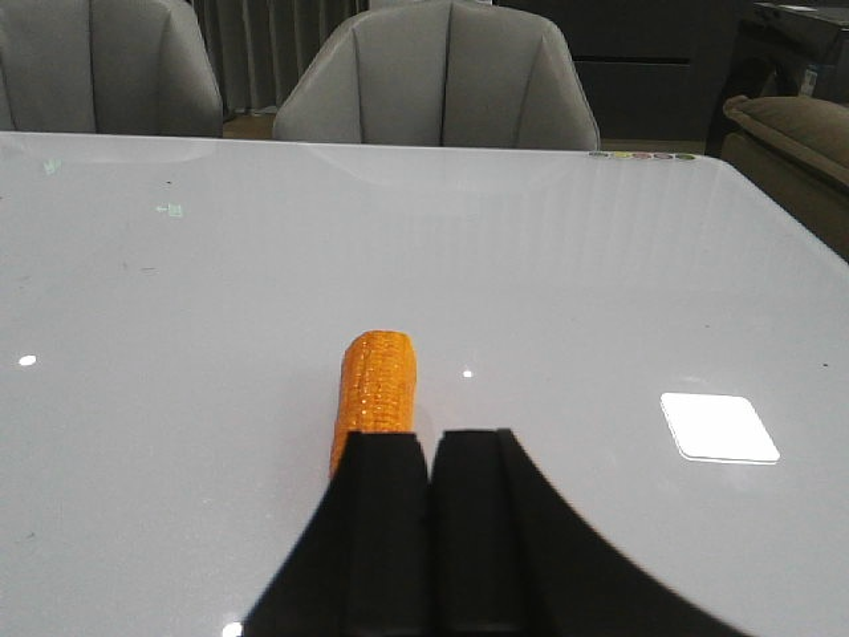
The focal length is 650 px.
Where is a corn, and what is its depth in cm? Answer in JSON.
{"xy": [378, 365], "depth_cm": 35.4}
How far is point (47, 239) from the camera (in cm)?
59.2
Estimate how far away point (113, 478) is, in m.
0.339
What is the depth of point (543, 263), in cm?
57.2
